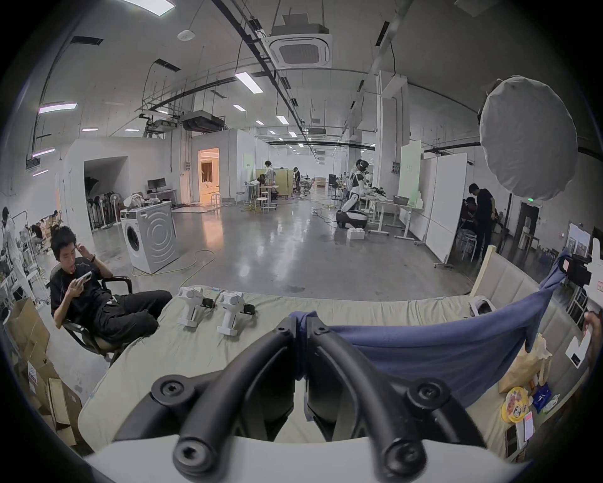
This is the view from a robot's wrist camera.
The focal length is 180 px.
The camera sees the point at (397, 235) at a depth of 11.6 feet.
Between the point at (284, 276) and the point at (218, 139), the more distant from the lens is the point at (218, 139).
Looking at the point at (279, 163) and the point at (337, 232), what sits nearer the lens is the point at (337, 232).
